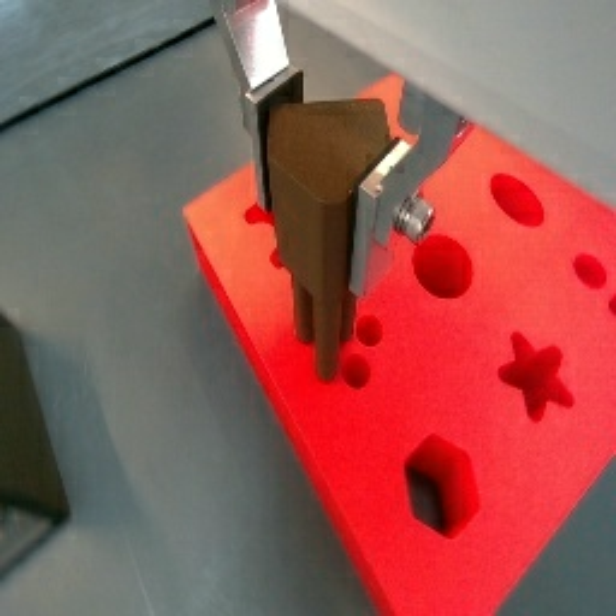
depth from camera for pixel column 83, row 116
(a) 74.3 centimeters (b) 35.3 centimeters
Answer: b
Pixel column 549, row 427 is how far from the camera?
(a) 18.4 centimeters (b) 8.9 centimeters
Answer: a
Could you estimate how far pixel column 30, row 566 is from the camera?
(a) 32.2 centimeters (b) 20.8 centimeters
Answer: b
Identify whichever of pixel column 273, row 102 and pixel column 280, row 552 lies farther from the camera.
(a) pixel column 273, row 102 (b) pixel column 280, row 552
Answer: b
